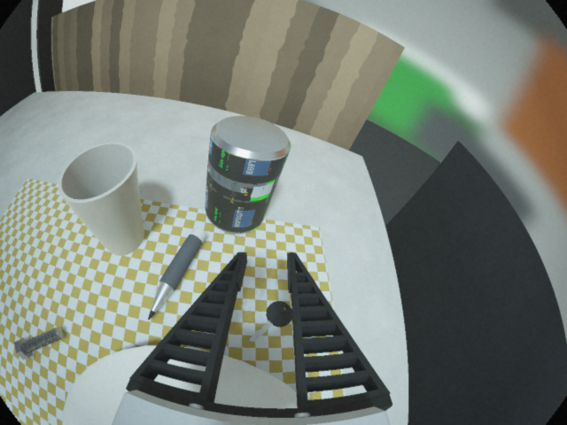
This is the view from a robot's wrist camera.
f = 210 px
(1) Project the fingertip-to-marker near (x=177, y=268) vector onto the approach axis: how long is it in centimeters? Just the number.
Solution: 0.7
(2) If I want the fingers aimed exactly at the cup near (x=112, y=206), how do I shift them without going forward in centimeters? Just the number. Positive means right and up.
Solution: (-11.2, 4.9)
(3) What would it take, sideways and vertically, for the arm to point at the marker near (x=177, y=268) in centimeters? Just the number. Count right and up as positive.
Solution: (-8.3, -2.1)
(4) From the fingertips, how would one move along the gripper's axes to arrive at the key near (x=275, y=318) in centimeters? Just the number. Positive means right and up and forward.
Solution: (0.4, -7.1, 0.0)
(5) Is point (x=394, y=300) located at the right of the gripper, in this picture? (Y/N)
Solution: Y
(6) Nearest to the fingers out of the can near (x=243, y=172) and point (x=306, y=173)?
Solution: can near (x=243, y=172)
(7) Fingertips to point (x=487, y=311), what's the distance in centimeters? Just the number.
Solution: 43.6
